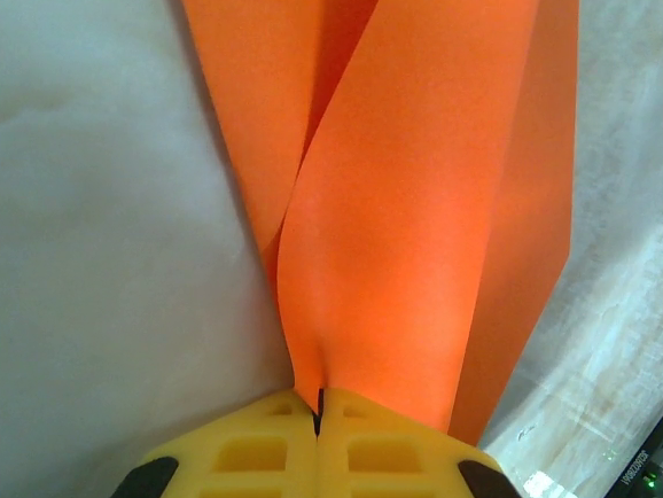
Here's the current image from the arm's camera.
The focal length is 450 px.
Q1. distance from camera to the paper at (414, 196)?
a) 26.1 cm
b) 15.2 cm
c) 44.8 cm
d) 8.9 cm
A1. d

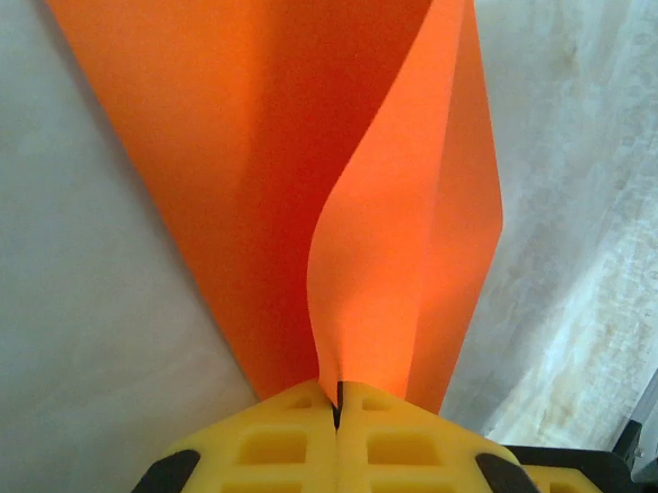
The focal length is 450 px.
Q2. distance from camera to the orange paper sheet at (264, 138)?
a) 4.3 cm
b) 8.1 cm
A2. b

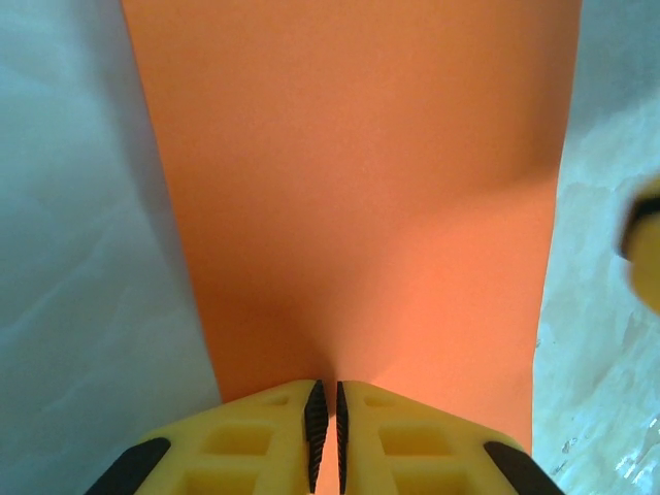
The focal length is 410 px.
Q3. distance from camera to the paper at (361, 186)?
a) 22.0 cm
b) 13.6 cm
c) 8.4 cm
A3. c

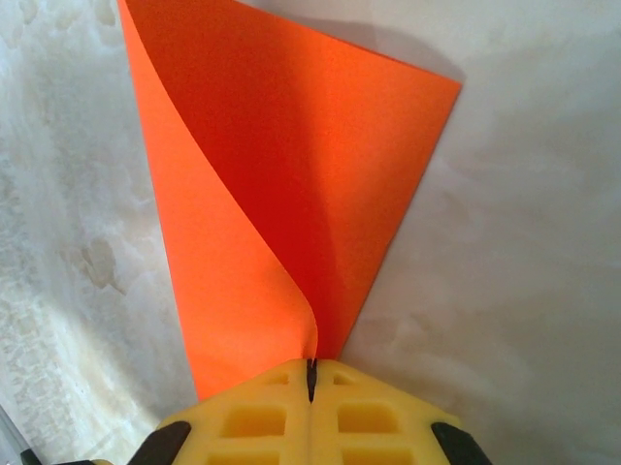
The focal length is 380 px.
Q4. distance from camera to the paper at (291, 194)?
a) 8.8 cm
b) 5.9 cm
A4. a

